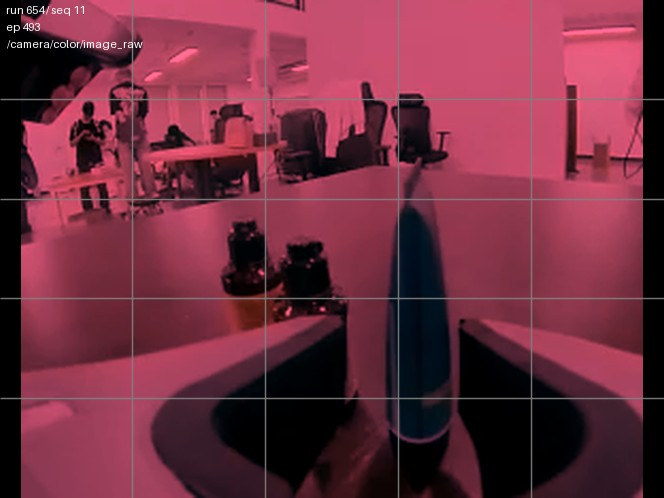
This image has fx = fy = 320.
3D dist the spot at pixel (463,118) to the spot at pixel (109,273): 12 ft
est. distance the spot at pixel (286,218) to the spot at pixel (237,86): 28 ft
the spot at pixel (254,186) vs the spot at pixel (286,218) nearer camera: the spot at pixel (286,218)
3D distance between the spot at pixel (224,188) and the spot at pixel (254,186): 4 ft
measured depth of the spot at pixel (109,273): 1 ft
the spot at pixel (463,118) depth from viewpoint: 11 ft
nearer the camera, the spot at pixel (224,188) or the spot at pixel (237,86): the spot at pixel (224,188)
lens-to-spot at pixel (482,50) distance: 9 ft
